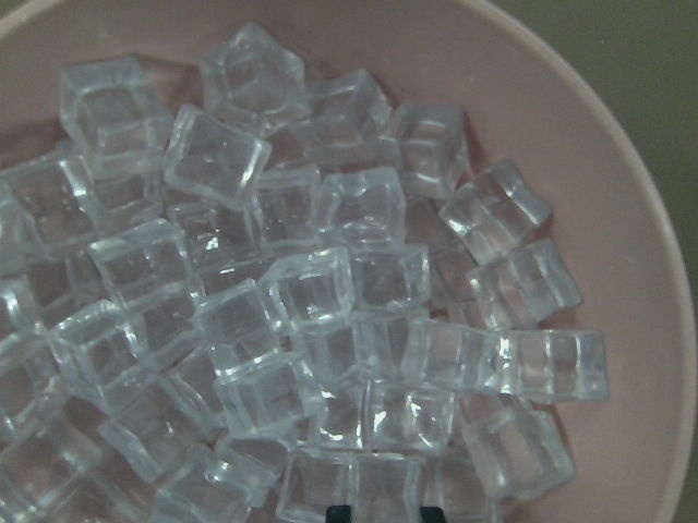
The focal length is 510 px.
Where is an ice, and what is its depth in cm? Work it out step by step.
Position in the image: (214, 160)
Edges: (170, 141), (255, 182)
Size in the image = sqrt((255 - 170)**2 + (182 - 141)**2) = 94 px
True size ~ 3.0 cm
Distance from the camera = focal length * true size / size in the image = 510 * 3.0 / 94 = 16.3 cm
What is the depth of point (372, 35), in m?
0.17
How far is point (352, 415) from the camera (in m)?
0.17
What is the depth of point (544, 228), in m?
0.18
